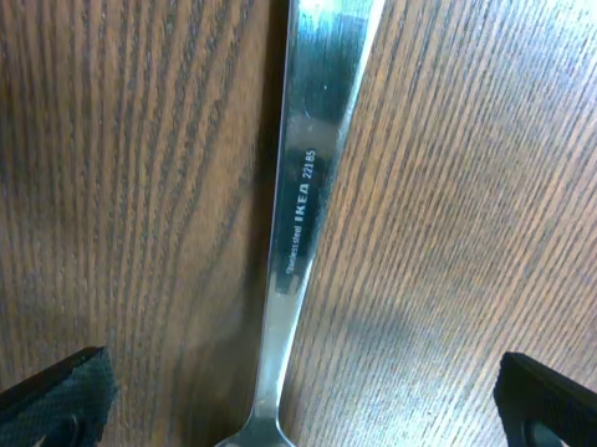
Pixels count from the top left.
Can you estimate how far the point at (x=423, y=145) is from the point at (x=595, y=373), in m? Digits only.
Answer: 0.099
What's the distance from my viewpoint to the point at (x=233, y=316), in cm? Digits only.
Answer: 11.7
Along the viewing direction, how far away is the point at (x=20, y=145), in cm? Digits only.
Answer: 9.5
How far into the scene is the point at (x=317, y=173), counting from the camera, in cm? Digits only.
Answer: 9.1
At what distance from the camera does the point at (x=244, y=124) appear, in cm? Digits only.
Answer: 9.4
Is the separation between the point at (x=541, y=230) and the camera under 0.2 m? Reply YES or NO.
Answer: YES
